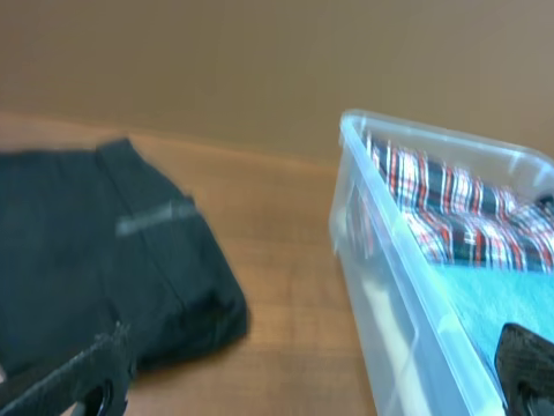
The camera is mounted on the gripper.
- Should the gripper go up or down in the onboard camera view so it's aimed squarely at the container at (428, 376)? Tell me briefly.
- Down.
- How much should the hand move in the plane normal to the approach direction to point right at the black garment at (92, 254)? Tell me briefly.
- Shift 6.7 inches left and 3.3 inches down.
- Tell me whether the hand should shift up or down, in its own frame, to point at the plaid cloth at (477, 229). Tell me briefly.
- Shift down.
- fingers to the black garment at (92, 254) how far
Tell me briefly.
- Something like 9.9 inches.
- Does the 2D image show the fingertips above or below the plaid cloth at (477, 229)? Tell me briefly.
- In the 2D image, the fingertips are below the plaid cloth at (477, 229).
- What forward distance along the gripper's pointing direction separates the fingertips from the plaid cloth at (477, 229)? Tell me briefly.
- Still 9.5 inches.
